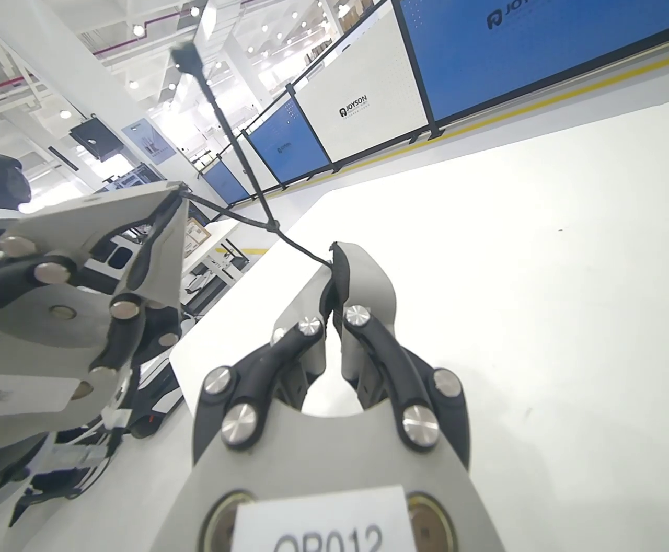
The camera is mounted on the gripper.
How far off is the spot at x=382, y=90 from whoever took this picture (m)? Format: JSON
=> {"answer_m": 2.15}
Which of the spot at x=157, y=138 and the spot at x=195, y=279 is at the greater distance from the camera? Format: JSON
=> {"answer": "spot at x=157, y=138"}
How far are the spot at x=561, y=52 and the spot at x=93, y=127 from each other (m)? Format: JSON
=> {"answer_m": 5.39}
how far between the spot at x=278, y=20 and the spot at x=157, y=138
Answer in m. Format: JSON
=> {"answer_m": 3.17}
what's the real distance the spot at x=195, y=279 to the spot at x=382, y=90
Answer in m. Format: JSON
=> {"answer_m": 2.50}
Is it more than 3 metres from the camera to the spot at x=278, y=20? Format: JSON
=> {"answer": true}
